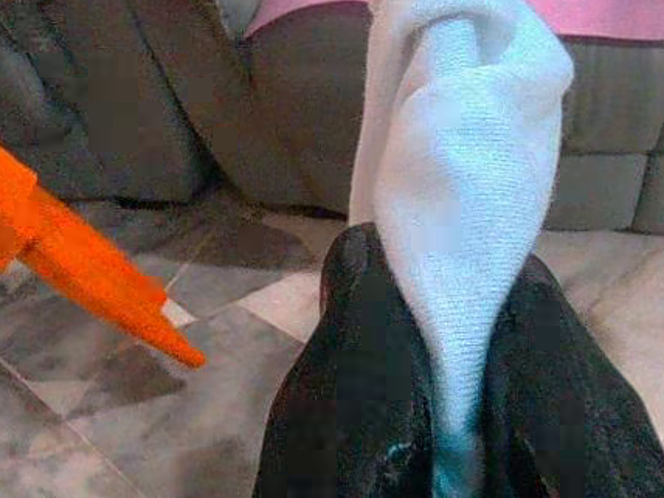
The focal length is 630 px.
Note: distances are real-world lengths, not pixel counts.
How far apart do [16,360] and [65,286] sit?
1.440ft

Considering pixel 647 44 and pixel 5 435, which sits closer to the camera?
pixel 647 44

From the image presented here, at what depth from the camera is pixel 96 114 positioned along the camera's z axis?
1.09 m

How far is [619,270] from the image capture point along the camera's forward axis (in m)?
0.95

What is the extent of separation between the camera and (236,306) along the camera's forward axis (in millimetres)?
1052

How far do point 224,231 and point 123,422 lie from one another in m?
0.38

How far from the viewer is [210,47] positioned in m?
0.92

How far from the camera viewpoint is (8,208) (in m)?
0.62

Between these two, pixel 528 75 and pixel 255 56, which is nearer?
pixel 528 75

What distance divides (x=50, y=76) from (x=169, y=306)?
41.1cm

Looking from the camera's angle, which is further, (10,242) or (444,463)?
(10,242)

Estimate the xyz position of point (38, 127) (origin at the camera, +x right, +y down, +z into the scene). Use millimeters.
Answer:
(-486, -203, 1083)

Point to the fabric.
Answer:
(456, 197)

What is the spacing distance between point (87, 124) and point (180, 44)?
275mm

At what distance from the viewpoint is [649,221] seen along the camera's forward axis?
0.93 m

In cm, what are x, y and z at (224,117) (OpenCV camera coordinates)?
(-17.0, -21.1, 101.1)

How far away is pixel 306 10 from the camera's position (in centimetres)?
80.4

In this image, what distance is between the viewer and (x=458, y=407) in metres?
0.07
